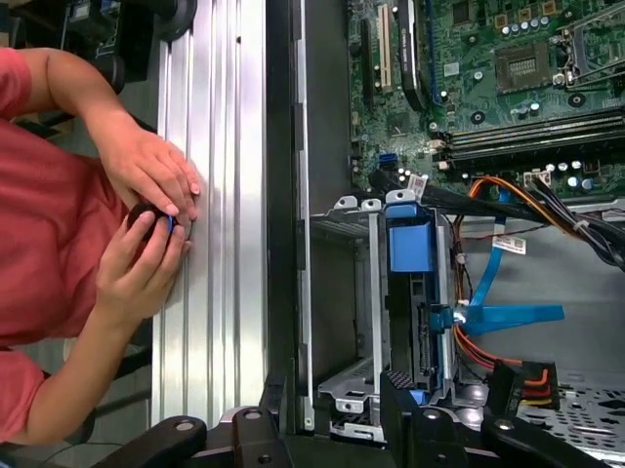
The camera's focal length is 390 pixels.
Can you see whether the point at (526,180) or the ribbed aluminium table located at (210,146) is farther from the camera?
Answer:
ribbed aluminium table located at (210,146)
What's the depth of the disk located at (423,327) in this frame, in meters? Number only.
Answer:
0.224
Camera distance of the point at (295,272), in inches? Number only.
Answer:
9.5
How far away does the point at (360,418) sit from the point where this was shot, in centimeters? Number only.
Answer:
23.0
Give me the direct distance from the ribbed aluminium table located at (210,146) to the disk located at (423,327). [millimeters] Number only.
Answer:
388
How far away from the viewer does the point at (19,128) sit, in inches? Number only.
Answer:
24.5
